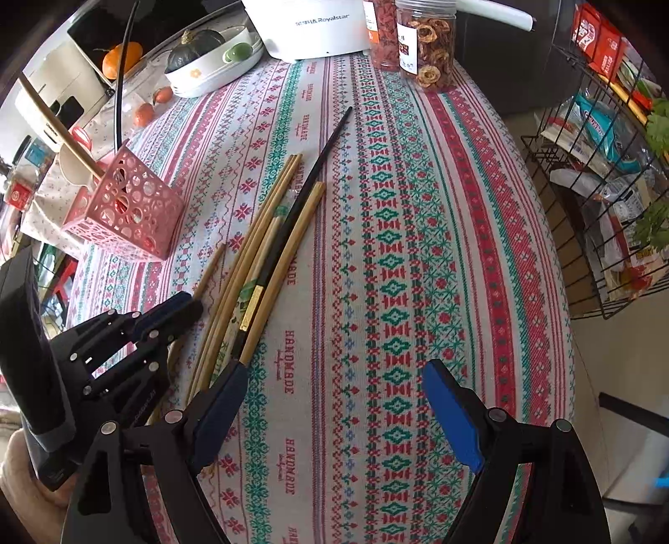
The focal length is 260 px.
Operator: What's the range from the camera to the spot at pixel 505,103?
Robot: It's about 43.9 cm away.
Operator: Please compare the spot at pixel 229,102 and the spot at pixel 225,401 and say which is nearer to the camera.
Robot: It looks like the spot at pixel 225,401 is nearer.
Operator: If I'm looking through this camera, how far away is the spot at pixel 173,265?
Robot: 19.8 cm, roughly.
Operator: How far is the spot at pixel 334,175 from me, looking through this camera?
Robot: It's roughly 19.0 cm from the lens.
